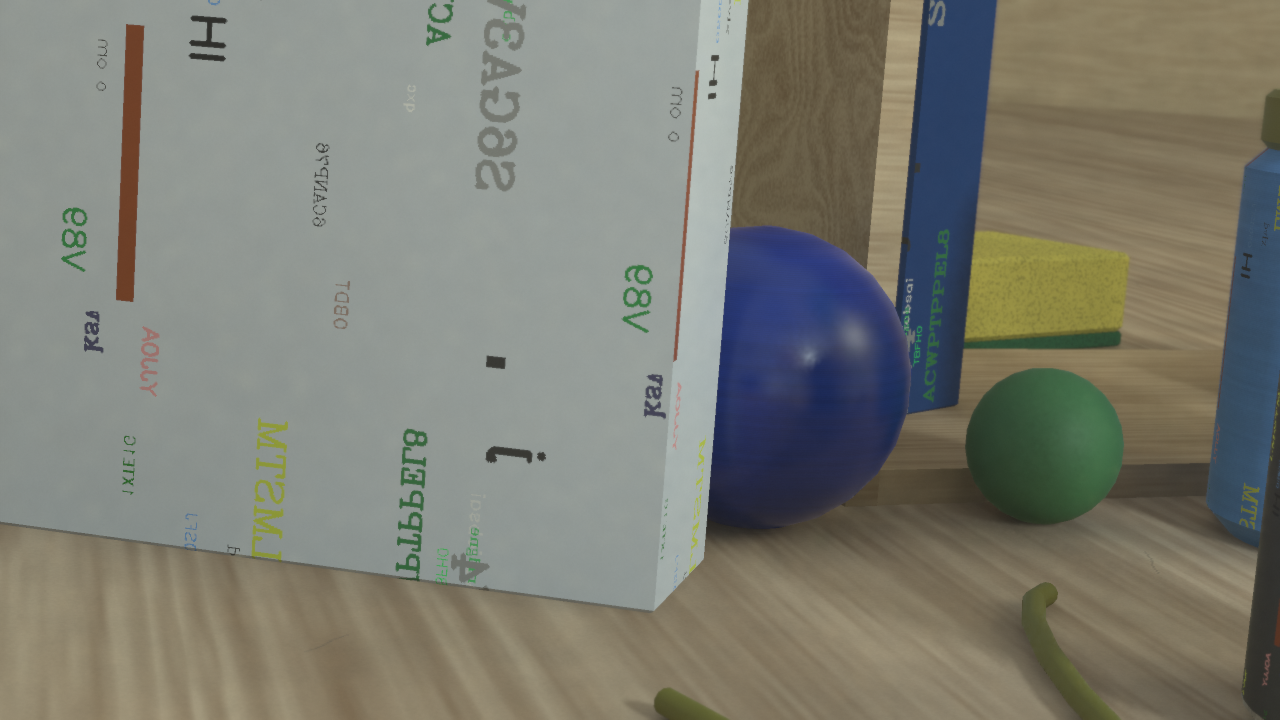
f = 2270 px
- What distance separates point (x=1071, y=673) from the camera? [millimetres]
- 430 mm
- Length of the straight line joining the ball at pixel (x=1044, y=445) and point (x=1008, y=694)? [millimetres]
- 139 mm
- How far from the camera would you say the ball at pixel (x=1044, y=445) is? [millimetres]
- 560 mm
- how far away is point (x=1166, y=233) from the camera in this shot
[millimetres]
- 1470 mm
- How far away does point (x=1142, y=309) sit from the point where this was shot? [millimetres]
- 1052 mm
